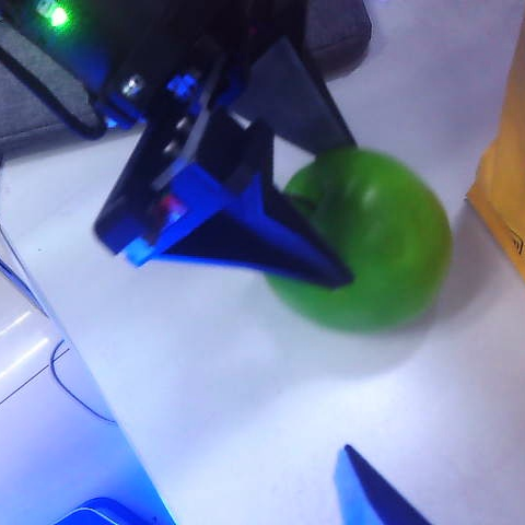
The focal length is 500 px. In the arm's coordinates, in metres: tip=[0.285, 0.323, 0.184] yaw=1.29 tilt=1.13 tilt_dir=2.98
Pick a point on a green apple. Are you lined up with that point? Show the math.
Green apple: pixel (372, 256)
Going straight down, the gripper lands: below the image
Offset right in the image ≈ 0.061 m
Offset up in the image ≈ 0.092 m
Image right, in the arm's axes = (cos(yaw), sin(yaw)) = (cos(1.29), sin(1.29)) = (0.277, 0.961)
Image up, in the arm's axes = (-sin(yaw), cos(yaw)) = (-0.961, 0.277)
Move = offset right × image right + offset up × image up = 0.061 × (0.277, 0.961) + 0.092 × (-0.961, 0.277) = (-0.072, 0.084) m
New position = tip + move = (0.285, 0.323) + (-0.072, 0.084) = (0.213, 0.407) m
Length of the move = √((-0.072)² + 0.084²) = 0.111 m
Lined up (within 0.02 m)? 0.111 ≥ 0.02, so no
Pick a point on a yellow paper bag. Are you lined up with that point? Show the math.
Yellow paper bag: pixel (509, 208)
Going straight down, the gripper lands: below the image
Offset right in the image ≈ 0.120 m
Offset up in the image ≈ 0.117 m
Image right, in the arm's axes = (cos(yaw), sin(yaw)) = (cos(1.29), sin(1.29)) = (0.277, 0.961)
Image up, in the arm's axes = (-sin(yaw), cos(yaw)) = (-0.961, 0.277)
Move = offset right × image right + offset up × image up = 0.120 × (0.277, 0.961) + 0.117 × (-0.961, 0.277) = (-0.079, 0.148) m
New position = tip + move = (0.285, 0.323) + (-0.079, 0.148) = (0.206, 0.471) m
Length of the move = √((-0.079)² + 0.148²) = 0.168 m
Lined up (within 0.02 m)? 0.168 ≥ 0.02, so no
